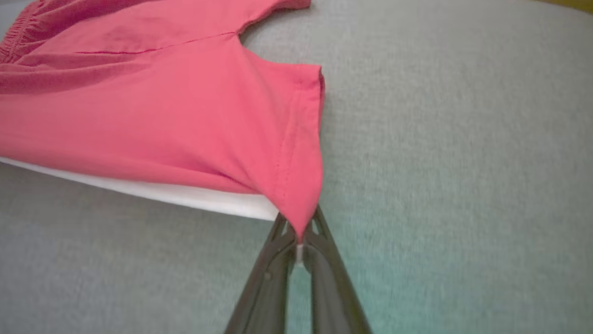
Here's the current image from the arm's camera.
How much farther the surface at (44,172) is than the surface at (398,189) from the camera: 2.5 centimetres.
The surface at (102,169) has a depth from the camera of 15.7 centimetres.
Looking at the surface at (173,190) and the surface at (537,14), the one further back is the surface at (537,14).
The surface at (44,172) lies at a distance from the surface at (102,169) of about 8.0 centimetres.
The actual distance between the surface at (173,190) and the surface at (537,14) is close to 41.0 centimetres.
In camera coordinates, the surface at (46,275) has a depth of 15.2 centimetres.
As far as I can tell, the surface at (463,249) is 14.0 centimetres from the camera.
